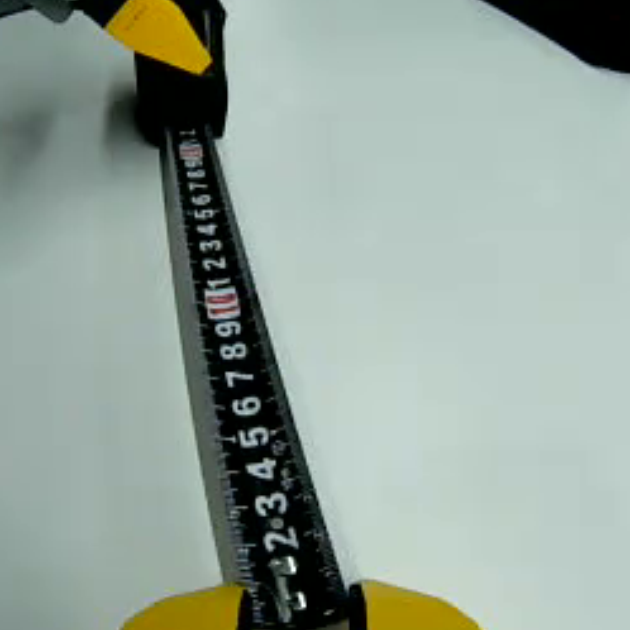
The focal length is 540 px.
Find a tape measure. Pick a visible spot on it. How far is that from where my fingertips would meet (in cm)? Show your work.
Where the fingertips would meet: at (318, 564), depth ≈ 12.5 cm
Tape measure: at (271, 517), depth ≈ 12.2 cm
Forward = object depth - fingertip depth = 12.2 - 12.5 = -0.3 cm
Right of the fingertips ≈ -1.1 cm
Down from the fingertips ≈ -1.4 cm
Straight-line distance = sqrt(forward^2 + right^2 + down^2) = sqrt((-0.3)^2 + (-1.1)^2 + (-1.4)^2) = 1.8 cm
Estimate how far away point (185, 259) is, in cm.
19.1
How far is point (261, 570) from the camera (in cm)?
11.2
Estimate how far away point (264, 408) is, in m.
0.147
